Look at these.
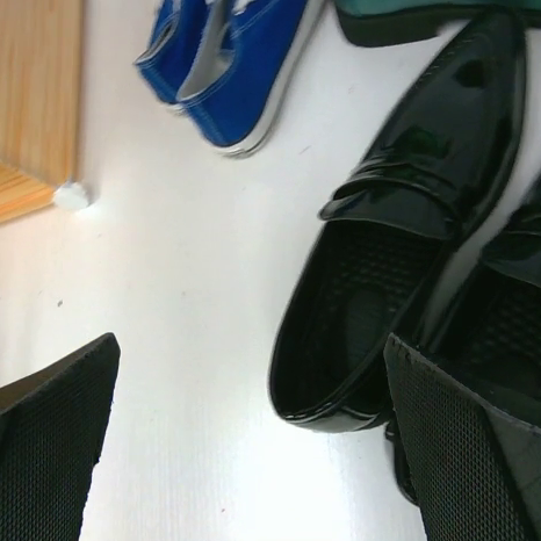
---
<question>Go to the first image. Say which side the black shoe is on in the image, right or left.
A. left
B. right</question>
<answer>B.</answer>
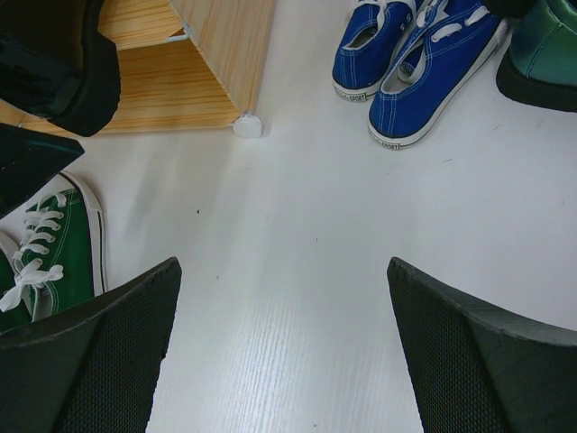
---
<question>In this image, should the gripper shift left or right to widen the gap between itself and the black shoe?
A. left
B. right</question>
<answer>B.</answer>
